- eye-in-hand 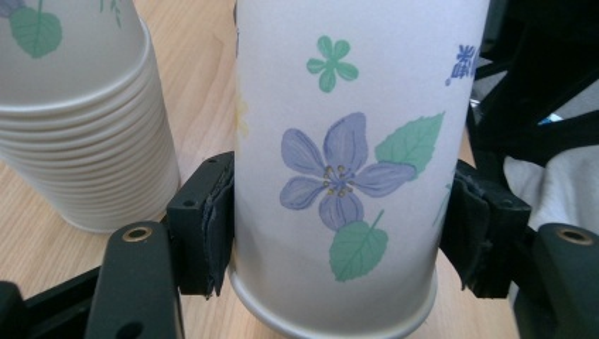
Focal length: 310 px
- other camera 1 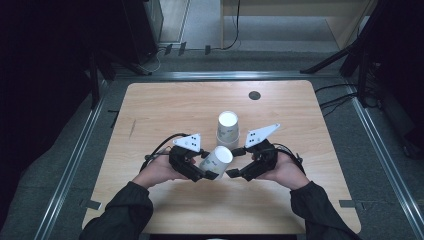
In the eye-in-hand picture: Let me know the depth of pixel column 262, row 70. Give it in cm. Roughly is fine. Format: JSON {"estimate_cm": 6}
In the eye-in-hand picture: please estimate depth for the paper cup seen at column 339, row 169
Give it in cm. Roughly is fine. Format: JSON {"estimate_cm": 6}
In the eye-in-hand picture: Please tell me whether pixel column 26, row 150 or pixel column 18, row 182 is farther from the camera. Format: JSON {"estimate": "pixel column 18, row 182"}
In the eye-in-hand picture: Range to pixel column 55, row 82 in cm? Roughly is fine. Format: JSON {"estimate_cm": 9}
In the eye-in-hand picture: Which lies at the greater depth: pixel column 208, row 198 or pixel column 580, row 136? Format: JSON {"estimate": "pixel column 580, row 136"}
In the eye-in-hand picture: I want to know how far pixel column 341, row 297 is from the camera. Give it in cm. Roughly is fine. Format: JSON {"estimate_cm": 7}
